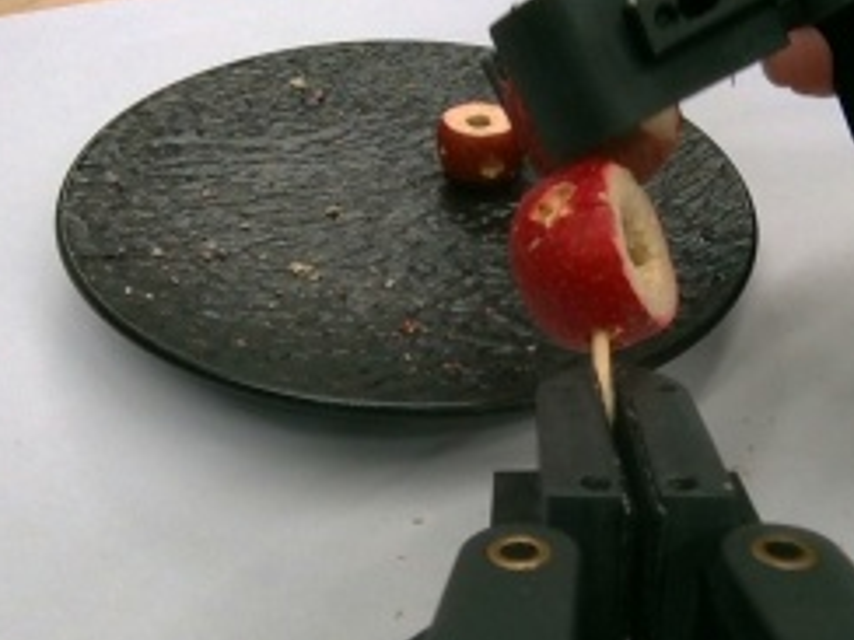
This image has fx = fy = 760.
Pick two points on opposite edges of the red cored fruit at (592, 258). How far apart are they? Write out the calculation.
Real size ~ 2.3 cm
Edges: (524, 293), (658, 226)
Size in the image = sqrt((658 - 524)**2 + (293 - 226)**2) = 150 px
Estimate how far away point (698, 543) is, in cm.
7.7
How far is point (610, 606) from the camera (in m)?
0.080
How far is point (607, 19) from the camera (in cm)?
11.6
